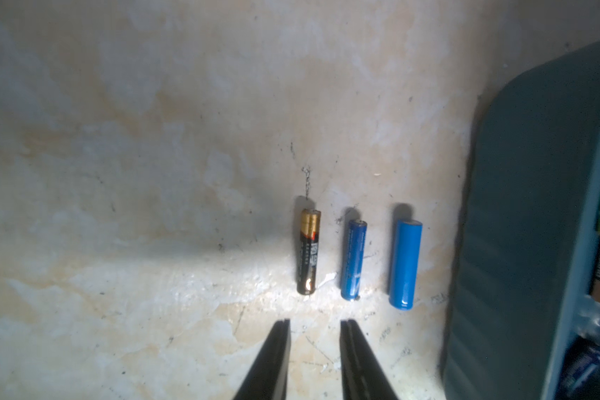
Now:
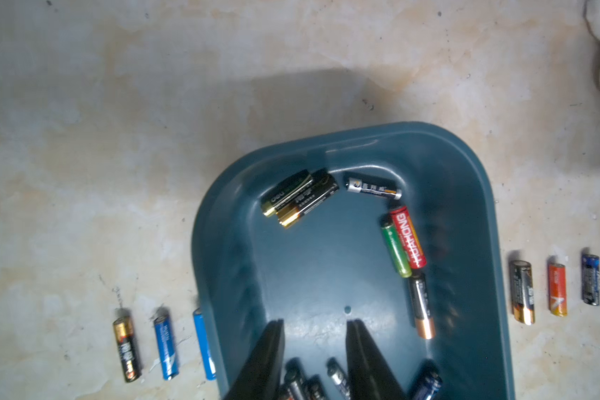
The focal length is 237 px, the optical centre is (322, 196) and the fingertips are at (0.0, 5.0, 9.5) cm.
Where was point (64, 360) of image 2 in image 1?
[216, 250]
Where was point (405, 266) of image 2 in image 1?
out of view
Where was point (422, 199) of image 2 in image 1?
out of view
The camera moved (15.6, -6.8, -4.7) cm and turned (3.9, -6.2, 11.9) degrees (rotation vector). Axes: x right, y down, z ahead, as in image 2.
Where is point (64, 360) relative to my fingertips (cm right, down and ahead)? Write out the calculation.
Match in image 1: (216, 250)
Lens distortion: small
With the camera's turn undone = (216, 250) rotated by (-3.9, 6.2, -11.9) degrees = (258, 283)
Disparity in x = 258 - 64 = 194 px
Pixels from centre = 258 - 322 = -64 px
Depth = (focal length · move right - pixels from centre · move ahead) / disparity = (237 · 15.6 - (-64) · (-4.7)) / 194 = (3697.2 - 300.8) / 194 = 3396.4 / 194 = 17.5 cm
Right of the camera ≈ -19.2 cm
Down from the camera ≈ 11.4 cm
Offset = (right, down, depth) - fingertips = (-19.2, 11.4, 17.5) - (0.0, 5.0, 9.5) = (-19.2, 6.4, 8.0) cm
Is that point where the fingertips would close? no
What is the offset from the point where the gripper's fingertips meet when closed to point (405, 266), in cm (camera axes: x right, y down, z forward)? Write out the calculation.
Match in image 1: out of view, so can't triangulate
Depth ≈ 18.7 cm
Right of the camera ≈ 6.6 cm
Down from the camera ≈ 5.1 cm
Offset = (right, down, depth) - fingertips = (6.6, 5.1, 18.7) - (0.0, 5.0, 9.5) = (6.6, 0.1, 9.2) cm
Is that point where the fingertips would close? no
